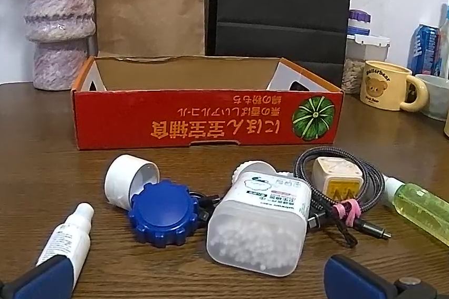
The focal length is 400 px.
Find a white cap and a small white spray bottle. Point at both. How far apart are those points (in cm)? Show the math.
White cap: pixel (129, 179), depth ≈ 31.1 cm
Small white spray bottle: pixel (68, 237), depth ≈ 25.1 cm
Difference across the image ≈ 4.9 cm
Depth difference = 31.1 − 25.1 = 6.0 cm
Distance = √(difference across the image² + depth difference²) = √(4.9² + 6.0²) = 7.7 cm
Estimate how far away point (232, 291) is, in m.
0.252
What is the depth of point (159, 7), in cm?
68.6
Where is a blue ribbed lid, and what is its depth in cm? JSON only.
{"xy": [164, 213], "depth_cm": 29.0}
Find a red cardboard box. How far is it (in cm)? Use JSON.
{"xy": [208, 126], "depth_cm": 45.9}
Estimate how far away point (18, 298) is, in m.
0.097
